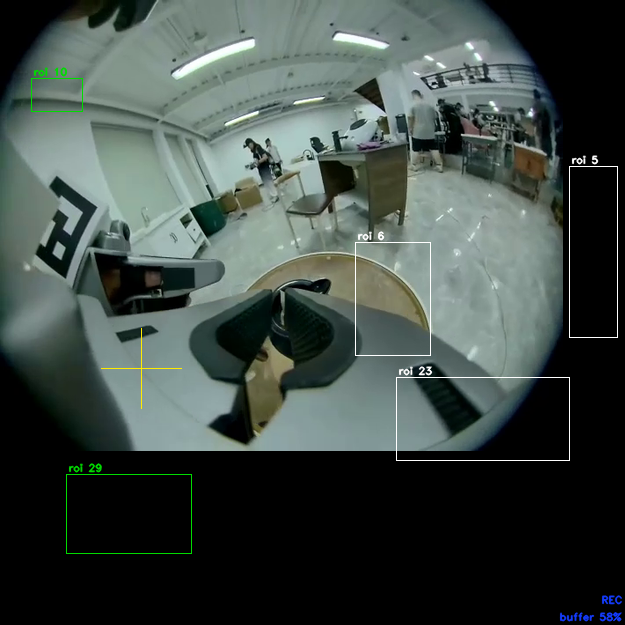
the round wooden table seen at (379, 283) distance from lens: 1.2 ft
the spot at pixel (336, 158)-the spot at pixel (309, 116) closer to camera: the spot at pixel (336, 158)
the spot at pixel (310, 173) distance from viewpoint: 8.3 ft
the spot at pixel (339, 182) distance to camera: 5.0 ft
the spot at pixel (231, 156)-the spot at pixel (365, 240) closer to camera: the spot at pixel (365, 240)
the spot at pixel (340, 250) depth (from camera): 3.5 ft
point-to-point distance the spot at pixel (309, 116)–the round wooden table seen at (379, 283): 19.8 ft
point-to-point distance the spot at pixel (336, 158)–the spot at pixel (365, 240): 2.5 ft
